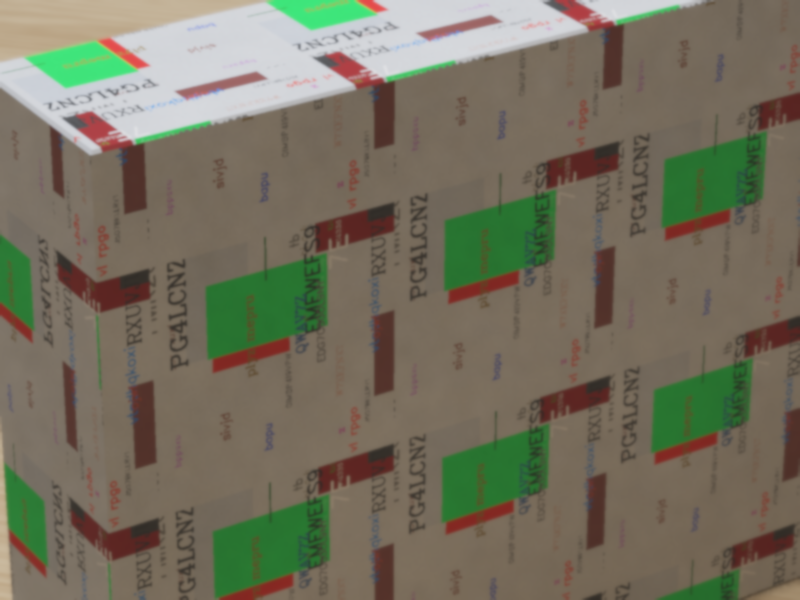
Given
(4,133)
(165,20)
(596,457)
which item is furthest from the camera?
(165,20)

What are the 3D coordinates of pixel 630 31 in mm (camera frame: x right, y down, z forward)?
(54, -63, 723)

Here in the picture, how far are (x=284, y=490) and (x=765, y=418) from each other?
0.482ft

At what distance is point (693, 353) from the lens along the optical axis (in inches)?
30.57

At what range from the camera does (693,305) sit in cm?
77.0

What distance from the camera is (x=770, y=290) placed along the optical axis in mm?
783

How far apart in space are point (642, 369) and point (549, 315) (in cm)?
3.7

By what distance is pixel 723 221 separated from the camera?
2.507ft

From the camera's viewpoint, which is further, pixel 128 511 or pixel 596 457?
pixel 596 457

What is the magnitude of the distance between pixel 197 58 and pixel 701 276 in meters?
0.148

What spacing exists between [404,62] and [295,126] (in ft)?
0.109

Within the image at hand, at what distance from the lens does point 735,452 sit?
31.47 inches

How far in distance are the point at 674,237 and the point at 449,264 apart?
2.64 inches

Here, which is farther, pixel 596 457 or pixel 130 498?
pixel 596 457

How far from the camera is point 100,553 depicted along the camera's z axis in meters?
0.703

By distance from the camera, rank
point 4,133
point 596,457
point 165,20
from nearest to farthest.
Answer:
point 4,133, point 596,457, point 165,20

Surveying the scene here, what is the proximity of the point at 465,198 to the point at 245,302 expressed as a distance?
60 millimetres

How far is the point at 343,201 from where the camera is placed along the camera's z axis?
2.283 feet

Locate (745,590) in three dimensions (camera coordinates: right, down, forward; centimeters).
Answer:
(9.2, 7.8, 82.3)

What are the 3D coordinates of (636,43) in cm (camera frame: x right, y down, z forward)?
(5.6, -6.0, 72.5)

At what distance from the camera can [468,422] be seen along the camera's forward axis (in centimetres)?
74.4

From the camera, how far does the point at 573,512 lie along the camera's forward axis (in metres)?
0.775
